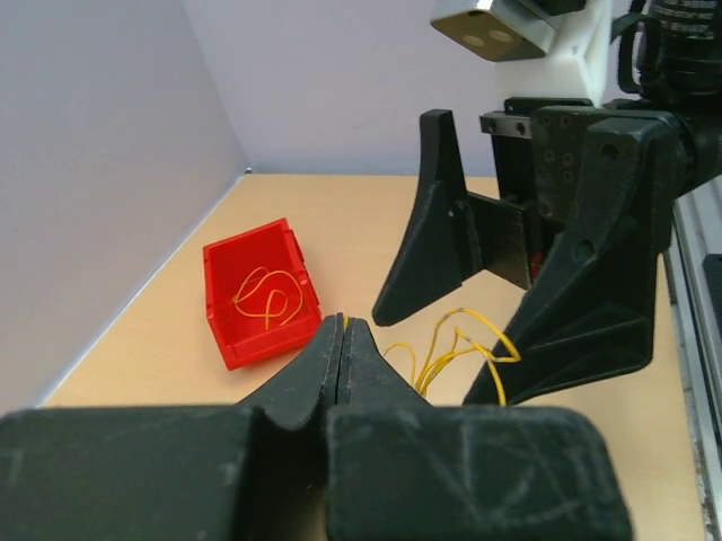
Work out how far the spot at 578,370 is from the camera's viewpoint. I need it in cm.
18.0 centimeters
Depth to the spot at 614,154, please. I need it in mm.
148 millimeters
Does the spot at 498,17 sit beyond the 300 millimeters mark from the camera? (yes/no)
No
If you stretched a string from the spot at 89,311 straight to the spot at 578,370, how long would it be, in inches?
25.2 inches
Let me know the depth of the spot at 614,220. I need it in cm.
15.0 centimeters
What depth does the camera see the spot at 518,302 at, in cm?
52.0 centimeters
